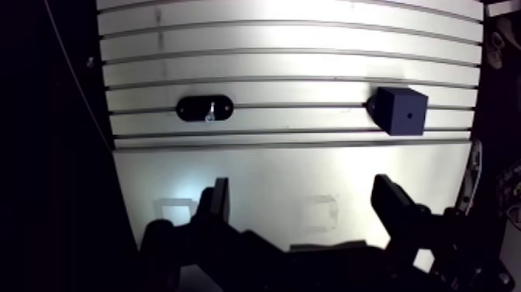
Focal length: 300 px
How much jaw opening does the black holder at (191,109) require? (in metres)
~0.044 metres.
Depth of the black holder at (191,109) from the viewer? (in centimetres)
~52.2 centimetres.
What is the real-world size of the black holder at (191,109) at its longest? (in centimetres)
~10.5 centimetres.
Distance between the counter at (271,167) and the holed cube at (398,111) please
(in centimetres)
~26.1 centimetres.
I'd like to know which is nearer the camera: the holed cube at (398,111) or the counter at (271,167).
The holed cube.
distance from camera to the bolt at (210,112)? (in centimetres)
~49.6 centimetres.
